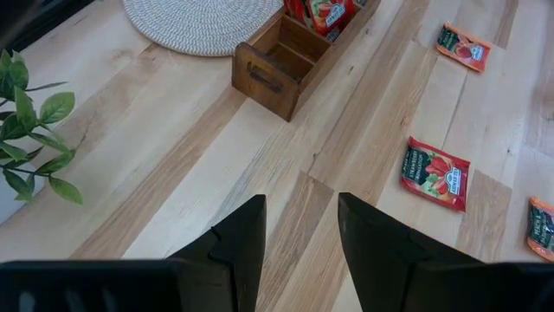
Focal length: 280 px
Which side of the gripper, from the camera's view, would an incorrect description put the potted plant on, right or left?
Right
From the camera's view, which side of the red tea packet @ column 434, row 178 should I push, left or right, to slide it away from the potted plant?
Left
